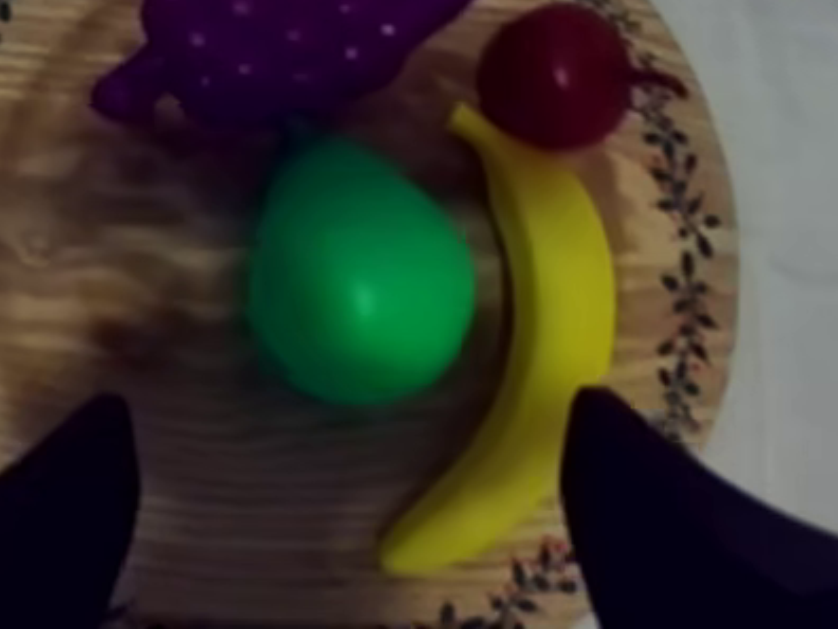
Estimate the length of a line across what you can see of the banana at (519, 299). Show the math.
Actual span ≈ 12.5 cm
Edge pixels: (478, 553), (543, 154)
Apparent span = sqrt((543 - 478)^2 + (553 - 154)^2) = 404 px
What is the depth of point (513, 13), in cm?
27.8
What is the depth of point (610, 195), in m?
0.277
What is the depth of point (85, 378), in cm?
23.9
